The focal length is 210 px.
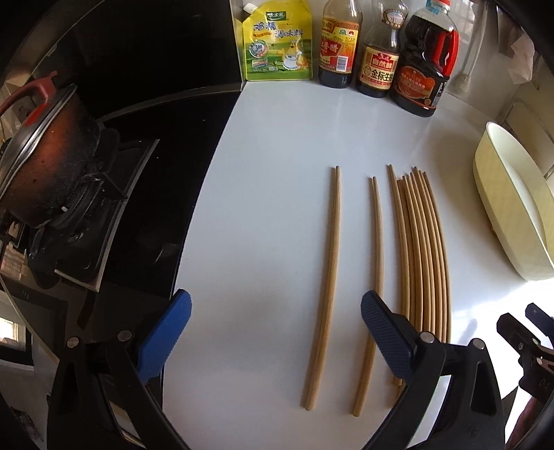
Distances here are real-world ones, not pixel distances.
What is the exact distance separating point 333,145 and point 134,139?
330 millimetres

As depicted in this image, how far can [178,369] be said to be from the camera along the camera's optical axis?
0.148 metres

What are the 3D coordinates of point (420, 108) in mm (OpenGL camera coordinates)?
(263, 224, -272)

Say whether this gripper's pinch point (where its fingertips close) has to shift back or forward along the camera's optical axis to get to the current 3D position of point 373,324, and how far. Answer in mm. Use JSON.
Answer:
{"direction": "back", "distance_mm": 38}

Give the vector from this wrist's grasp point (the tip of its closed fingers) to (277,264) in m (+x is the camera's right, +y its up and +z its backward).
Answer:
(0.001, 0.005, -0.057)

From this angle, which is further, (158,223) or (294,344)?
(158,223)

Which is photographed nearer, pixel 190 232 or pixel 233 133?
pixel 190 232

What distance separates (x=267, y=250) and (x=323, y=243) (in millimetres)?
53

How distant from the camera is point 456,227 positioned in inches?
7.63

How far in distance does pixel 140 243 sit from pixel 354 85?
0.441 m

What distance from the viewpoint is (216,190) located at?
0.225 meters

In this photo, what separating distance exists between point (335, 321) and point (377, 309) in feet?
0.276

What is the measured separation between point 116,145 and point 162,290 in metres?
0.201

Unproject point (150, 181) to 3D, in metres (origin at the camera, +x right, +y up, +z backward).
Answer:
(-0.167, 0.066, -0.239)

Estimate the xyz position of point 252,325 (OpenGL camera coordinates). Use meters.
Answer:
(-0.020, -0.079, -0.166)

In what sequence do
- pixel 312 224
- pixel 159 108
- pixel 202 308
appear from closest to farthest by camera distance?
pixel 202 308, pixel 312 224, pixel 159 108

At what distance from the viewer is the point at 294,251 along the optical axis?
19.2cm

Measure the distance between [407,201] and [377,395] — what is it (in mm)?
204

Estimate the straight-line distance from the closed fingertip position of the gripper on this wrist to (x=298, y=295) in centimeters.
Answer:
5.3

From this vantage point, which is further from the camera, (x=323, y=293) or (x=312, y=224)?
(x=312, y=224)

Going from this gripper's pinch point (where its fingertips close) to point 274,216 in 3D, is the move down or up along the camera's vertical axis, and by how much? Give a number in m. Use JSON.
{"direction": "up", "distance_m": 0.050}

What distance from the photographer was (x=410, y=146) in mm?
249

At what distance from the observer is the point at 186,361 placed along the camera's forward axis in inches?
5.98

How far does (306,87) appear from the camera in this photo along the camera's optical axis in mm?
316

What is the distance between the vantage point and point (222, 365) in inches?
5.97

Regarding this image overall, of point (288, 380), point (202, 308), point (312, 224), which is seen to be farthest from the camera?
point (312, 224)

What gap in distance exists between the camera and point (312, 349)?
15.6cm
